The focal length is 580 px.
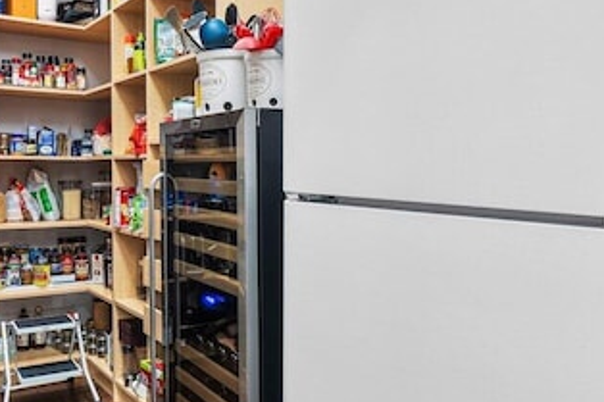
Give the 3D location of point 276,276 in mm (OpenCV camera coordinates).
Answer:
(-85, 218, 1691)

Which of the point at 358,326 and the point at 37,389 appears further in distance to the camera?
the point at 37,389

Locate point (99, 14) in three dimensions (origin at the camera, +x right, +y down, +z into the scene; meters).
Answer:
(-1.24, -1.13, 3.33)

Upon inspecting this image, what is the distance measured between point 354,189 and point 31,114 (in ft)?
10.5

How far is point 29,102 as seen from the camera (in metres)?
3.58

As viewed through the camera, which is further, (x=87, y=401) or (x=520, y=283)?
(x=87, y=401)

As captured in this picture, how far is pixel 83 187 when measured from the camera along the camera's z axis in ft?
12.2

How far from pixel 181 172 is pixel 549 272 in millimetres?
1510

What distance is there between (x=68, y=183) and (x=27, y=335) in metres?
1.02

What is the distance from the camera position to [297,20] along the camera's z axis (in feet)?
3.94

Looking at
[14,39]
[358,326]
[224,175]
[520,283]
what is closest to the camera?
[520,283]

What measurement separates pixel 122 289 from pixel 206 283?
4.66 ft

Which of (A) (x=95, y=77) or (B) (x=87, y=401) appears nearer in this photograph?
(B) (x=87, y=401)

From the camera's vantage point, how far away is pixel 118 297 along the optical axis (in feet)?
10.3

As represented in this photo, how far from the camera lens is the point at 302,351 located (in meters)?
1.20

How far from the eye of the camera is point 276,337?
1.69 metres

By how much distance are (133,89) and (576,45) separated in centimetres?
277

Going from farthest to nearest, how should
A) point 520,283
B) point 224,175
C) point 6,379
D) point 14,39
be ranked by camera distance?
point 14,39, point 6,379, point 224,175, point 520,283

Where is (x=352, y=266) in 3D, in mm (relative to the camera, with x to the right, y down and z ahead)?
(85, 118, 1072)

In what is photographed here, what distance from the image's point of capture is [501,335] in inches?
33.3

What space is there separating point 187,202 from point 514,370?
1.43 m

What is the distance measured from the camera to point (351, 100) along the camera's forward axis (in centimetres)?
107

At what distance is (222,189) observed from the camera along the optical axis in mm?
1778
